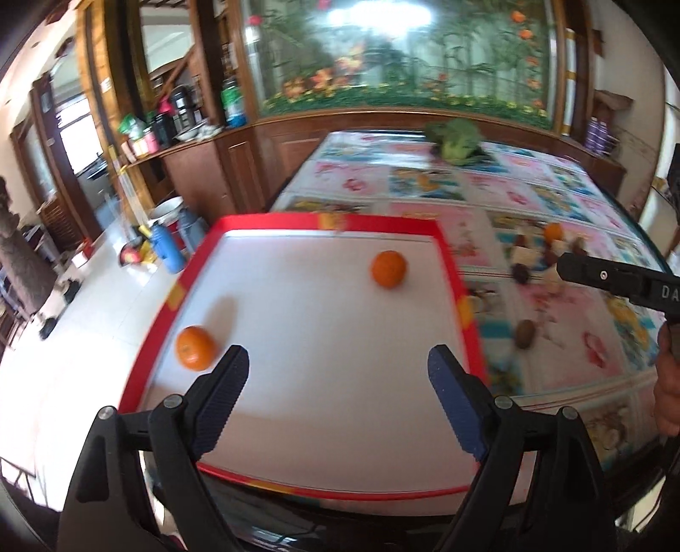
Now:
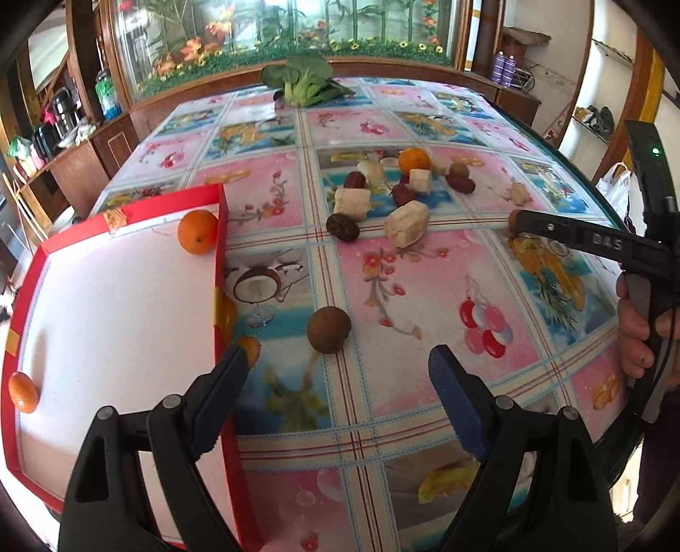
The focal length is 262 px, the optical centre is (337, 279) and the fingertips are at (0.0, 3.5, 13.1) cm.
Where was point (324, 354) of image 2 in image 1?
[520, 351]
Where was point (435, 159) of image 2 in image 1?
[564, 233]
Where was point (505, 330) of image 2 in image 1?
[605, 353]
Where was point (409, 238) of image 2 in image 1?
[559, 288]
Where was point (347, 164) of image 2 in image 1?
[509, 227]
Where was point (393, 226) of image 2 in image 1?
[550, 278]
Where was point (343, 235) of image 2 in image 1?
[522, 279]
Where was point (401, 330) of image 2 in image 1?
[554, 342]
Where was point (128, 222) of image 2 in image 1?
[349, 228]
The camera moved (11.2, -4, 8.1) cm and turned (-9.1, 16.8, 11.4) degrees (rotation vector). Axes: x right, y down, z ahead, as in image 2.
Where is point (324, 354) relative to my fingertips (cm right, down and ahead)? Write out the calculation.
Match in image 1: (520, 351)
Lens distortion: too large to triangulate
Depth by eye ≈ 14.7 cm
Right of the camera = (x - centre x) × depth / focal length = (324 - 337) × 14.7 / 262 = -0.7 cm
Down from the camera = (y - centre y) × depth / focal length = (354 - 279) × 14.7 / 262 = 4.2 cm
Offset = (right, down, depth) - fingertips = (-0.7, 4.2, 14.7) - (0.0, 3.5, 13.1) = (-0.7, 0.7, 1.6) cm
Between the fingers? maybe
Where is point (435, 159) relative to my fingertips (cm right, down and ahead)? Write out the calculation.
Match in image 1: (564, 233)
Lens distortion: too large to triangulate
Depth by eye ≈ 25.1 cm
Right of the camera ≈ 10.8 cm
Down from the camera ≈ -13.2 cm
Offset = (right, down, depth) - fingertips = (10.8, -13.2, 25.1) - (0.0, 3.5, 13.1) = (10.8, -16.7, 12.0) cm
Between the fingers? no
